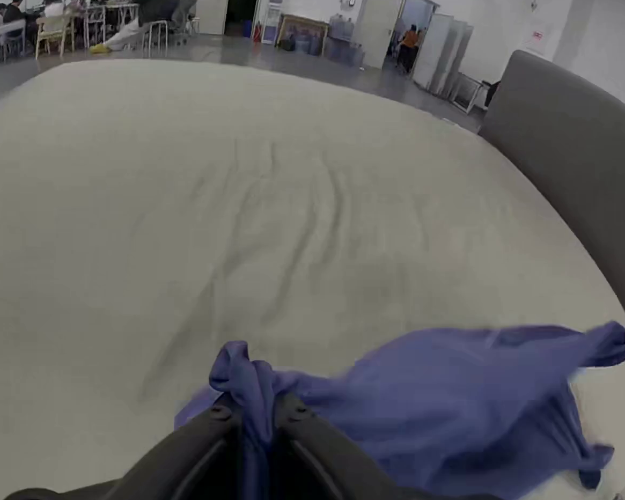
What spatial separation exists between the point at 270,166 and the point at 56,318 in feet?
1.315

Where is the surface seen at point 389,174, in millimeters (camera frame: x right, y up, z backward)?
(163, 158, -619)

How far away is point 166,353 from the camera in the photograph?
234 mm

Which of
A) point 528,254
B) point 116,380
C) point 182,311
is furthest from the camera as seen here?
point 528,254

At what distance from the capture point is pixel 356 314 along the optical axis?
330 millimetres

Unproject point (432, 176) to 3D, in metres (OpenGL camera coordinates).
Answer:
(0.290, 0.176, -0.692)

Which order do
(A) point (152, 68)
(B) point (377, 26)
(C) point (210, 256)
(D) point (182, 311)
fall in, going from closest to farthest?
(D) point (182, 311), (C) point (210, 256), (A) point (152, 68), (B) point (377, 26)

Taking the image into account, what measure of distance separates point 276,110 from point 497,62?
858.7cm

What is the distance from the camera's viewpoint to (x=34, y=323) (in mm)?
202

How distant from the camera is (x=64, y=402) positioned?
17.0 centimetres

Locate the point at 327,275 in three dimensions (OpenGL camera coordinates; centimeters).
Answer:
(1.8, -3.0, -36.0)

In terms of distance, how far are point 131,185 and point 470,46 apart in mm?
8557

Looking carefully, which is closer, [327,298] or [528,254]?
[327,298]

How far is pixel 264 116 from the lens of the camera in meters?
0.682

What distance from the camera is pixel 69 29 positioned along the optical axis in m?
2.883

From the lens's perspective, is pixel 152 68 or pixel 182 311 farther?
pixel 152 68

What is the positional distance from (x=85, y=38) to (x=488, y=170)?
19.048 ft

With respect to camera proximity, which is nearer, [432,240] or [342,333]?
[342,333]

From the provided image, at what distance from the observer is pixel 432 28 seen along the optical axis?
5424mm

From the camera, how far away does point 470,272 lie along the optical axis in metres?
0.456

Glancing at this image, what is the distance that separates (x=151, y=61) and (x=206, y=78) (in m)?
0.367

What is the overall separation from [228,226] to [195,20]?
6.703 metres

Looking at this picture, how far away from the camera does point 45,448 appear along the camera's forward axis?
139 mm
